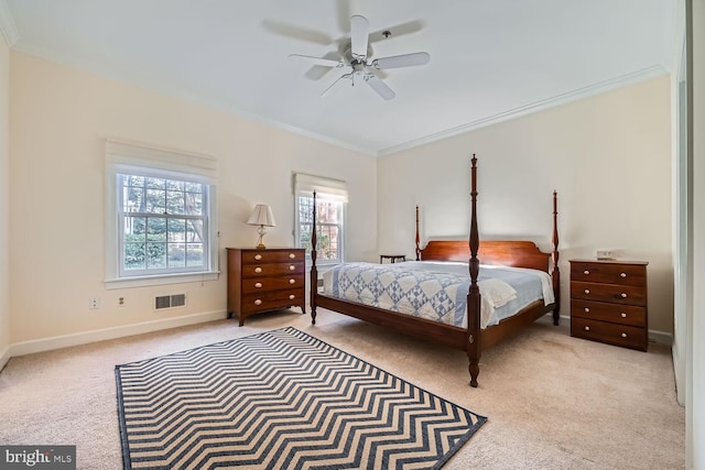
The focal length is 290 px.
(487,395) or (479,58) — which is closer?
(487,395)

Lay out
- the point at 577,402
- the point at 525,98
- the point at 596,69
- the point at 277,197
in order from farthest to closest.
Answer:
the point at 277,197 → the point at 525,98 → the point at 596,69 → the point at 577,402

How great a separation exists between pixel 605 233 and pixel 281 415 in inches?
152

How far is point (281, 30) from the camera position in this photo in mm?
2475

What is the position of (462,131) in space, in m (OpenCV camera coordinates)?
(1.73, -1.63, 4.64)

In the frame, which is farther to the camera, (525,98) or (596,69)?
(525,98)

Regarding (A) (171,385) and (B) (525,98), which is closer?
(A) (171,385)

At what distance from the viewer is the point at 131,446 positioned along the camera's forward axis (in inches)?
58.7

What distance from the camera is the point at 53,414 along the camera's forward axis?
1.76 meters

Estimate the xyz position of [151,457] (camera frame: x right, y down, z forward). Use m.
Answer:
(-0.97, 1.07, 1.42)

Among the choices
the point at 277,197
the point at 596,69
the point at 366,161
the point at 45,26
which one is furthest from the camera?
the point at 366,161

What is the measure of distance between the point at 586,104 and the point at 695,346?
339 centimetres

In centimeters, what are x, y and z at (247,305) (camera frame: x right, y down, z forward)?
(-130, 87, 365)

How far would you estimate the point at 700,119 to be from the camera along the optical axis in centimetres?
115

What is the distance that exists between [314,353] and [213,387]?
2.98ft

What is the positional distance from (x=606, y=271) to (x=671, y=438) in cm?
177

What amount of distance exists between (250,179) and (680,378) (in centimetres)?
460

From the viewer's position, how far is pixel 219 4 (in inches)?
86.8

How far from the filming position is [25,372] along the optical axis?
7.56 feet

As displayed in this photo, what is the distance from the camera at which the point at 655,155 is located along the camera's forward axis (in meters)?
3.08

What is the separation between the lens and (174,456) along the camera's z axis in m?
1.43

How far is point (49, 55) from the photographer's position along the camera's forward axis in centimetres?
279

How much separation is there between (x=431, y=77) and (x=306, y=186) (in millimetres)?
2426
